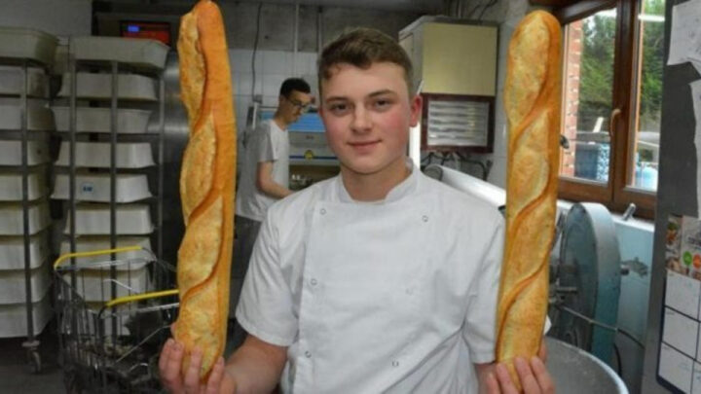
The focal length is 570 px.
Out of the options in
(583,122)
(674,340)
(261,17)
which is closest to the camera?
(674,340)

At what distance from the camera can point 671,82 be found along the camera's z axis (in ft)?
4.25

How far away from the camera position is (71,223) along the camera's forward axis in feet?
10.5

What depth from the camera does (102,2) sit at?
15.6ft

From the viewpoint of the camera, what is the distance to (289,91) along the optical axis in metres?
3.11

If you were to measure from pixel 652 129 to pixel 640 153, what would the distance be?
12 centimetres

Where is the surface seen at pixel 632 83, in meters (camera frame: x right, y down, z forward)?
(1.32, -0.53, 2.67)

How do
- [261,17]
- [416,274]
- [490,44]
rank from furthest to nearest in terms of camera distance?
[261,17] > [490,44] > [416,274]

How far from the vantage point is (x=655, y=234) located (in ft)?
4.53

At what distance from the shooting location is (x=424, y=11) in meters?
5.28

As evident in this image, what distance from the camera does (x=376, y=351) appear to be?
108 centimetres

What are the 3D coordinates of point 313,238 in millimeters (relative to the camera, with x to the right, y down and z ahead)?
(-74, 83, 1129)

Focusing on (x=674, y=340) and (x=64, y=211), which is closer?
(x=674, y=340)

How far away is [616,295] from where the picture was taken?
1738 mm

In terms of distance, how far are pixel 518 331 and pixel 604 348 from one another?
1.10m

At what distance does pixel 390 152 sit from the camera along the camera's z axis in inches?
40.6

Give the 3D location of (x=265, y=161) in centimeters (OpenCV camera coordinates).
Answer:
(-48, -20, 321)

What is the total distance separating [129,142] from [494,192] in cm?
215

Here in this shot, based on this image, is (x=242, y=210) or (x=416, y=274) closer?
(x=416, y=274)

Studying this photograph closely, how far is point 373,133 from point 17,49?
2702 mm

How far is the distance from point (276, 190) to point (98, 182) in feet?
3.33

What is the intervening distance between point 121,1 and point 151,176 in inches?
79.5

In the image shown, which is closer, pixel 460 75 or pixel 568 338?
pixel 568 338
